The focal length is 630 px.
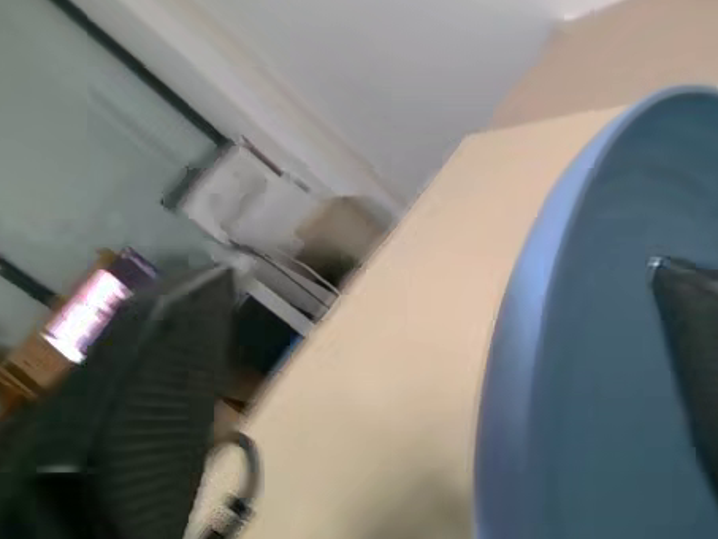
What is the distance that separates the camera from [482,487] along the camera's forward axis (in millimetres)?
99

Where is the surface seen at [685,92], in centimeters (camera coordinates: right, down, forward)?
(8.1, -4.4, 15.0)

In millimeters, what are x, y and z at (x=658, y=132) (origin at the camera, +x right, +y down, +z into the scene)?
(71, -33, 144)

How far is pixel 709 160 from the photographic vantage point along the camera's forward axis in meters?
0.161

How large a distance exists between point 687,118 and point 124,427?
147 mm

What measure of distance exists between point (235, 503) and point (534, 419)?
17.1cm

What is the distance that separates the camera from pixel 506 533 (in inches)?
3.73

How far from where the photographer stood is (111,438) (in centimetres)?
6.4

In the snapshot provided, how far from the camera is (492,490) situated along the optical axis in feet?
0.319

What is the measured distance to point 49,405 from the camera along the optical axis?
65 millimetres

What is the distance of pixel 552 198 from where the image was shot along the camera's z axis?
11.8cm

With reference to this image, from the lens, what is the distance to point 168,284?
0.282ft

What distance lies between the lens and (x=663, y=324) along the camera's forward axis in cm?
9.7

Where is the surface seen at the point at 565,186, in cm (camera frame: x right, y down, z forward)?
(3.9, -1.6, 11.7)
